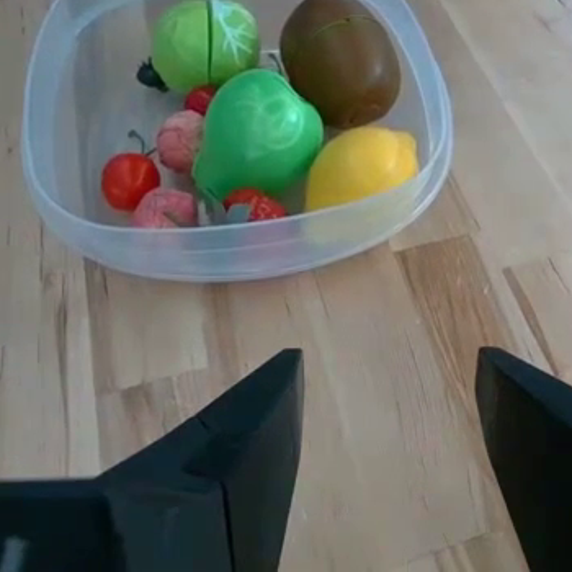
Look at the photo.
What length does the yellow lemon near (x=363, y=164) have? 4.4 cm
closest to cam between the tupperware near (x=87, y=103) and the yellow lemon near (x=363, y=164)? the yellow lemon
